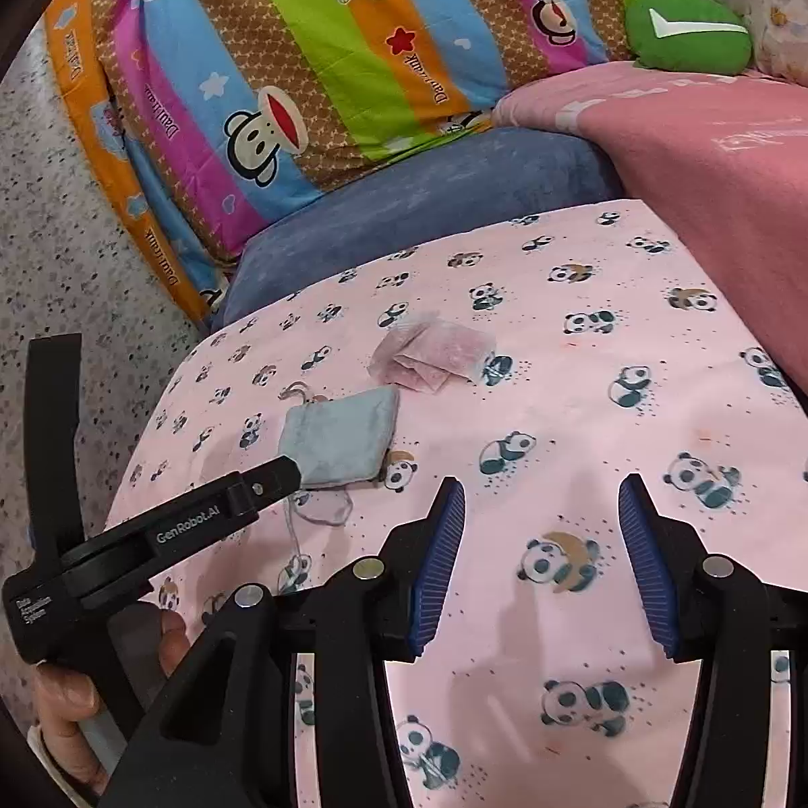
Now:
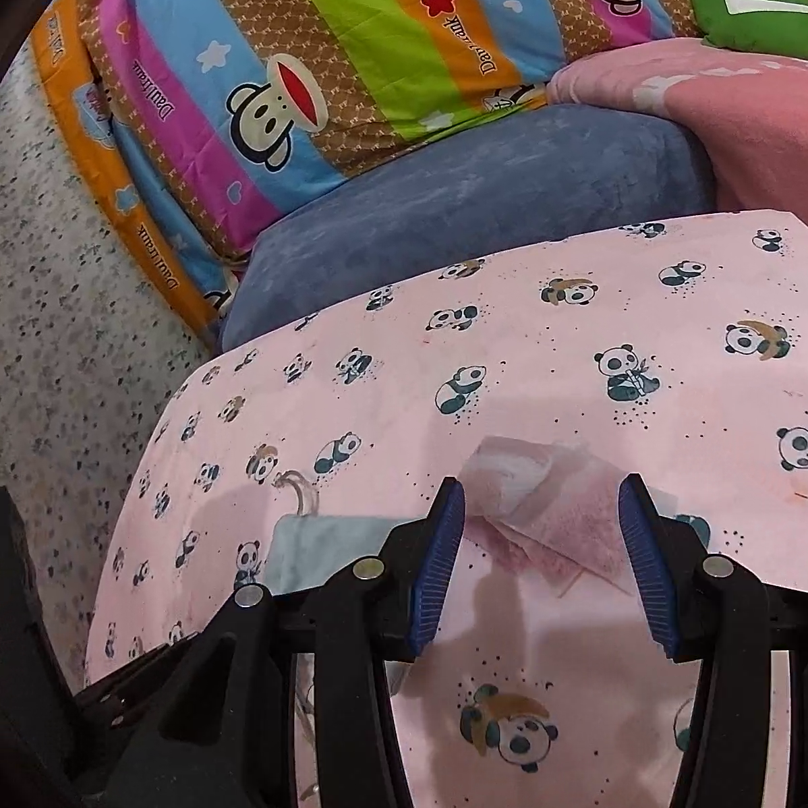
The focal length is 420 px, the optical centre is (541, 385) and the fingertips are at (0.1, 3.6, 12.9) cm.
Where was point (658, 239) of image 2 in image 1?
[532, 226]
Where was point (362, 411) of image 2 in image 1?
[334, 334]
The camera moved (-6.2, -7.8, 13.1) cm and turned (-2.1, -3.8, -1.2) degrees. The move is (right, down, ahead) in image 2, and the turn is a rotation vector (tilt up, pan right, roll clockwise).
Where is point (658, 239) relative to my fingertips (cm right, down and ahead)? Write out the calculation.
In image 1: (532, 226)
Lens distortion: too large to triangulate
Depth ≈ 27.4 cm
Right of the camera ≈ 8.3 cm
Down from the camera ≈ -10.3 cm
Offset = (right, down, depth) - fingertips = (8.3, -10.3, 27.4) - (0.1, 3.6, 12.9) = (8.2, -13.9, 14.5) cm
Would the fingertips close on that exact spot? no
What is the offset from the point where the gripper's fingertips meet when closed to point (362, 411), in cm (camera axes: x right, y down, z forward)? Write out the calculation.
In image 1: (334, 334)
Lens distortion: too large to triangulate
Depth ≈ 22.8 cm
Right of the camera ≈ -10.4 cm
Down from the camera ≈ 1.5 cm
Offset = (right, down, depth) - fingertips = (-10.4, 1.5, 22.8) - (0.1, 3.6, 12.9) = (-10.5, -2.1, 9.9) cm
Would the fingertips close on that exact spot? no
